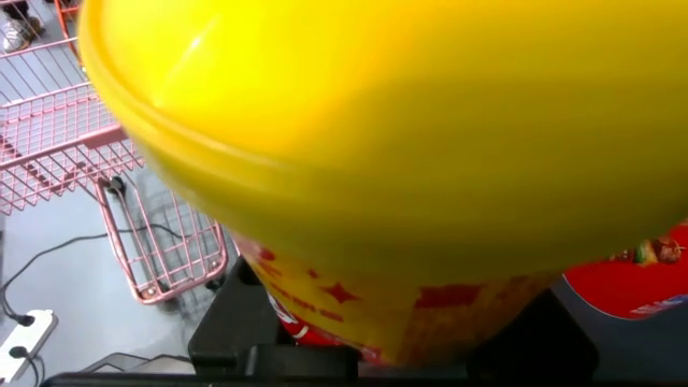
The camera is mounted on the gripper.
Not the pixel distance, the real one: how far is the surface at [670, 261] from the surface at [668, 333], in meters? 0.083 m
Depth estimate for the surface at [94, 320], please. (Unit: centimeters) 118.7 cm
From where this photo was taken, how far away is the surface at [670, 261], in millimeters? 175 mm
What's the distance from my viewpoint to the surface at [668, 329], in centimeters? 22.4 cm
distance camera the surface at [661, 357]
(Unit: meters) 0.215 m
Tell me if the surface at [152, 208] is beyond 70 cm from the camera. yes
